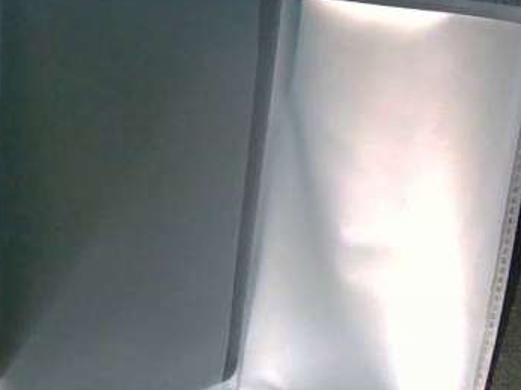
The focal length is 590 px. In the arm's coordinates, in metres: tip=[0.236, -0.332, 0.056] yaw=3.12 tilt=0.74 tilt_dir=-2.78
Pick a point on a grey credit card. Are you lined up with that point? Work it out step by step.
Grey credit card: at (119, 198)
Going straight down, the gripper lands at: (181, 300)
Offset right in the image ≈ -0.011 m
Offset up in the image ≈ 0.023 m
Image right, in the arm's axes = (cos(yaw), sin(yaw)) = (cos(3.12), sin(3.12)) = (-1.000, 0.022)
Image up, in the arm's axes = (-sin(yaw), cos(yaw)) = (-0.022, -1.000)
Move = offset right * image right + offset up * image up = -0.011 * (-1.000, 0.022) + 0.023 * (-0.022, -1.000) = (0.010, -0.023) m
Target = tip + move = (0.236, -0.332) + (0.010, -0.023) = (0.246, -0.355) m
Distance to move = sqrt(0.010^2 + (-0.023)^2) = 0.025 m
Lined up (within 0.02 m)? 0.025 >= 0.02, so no
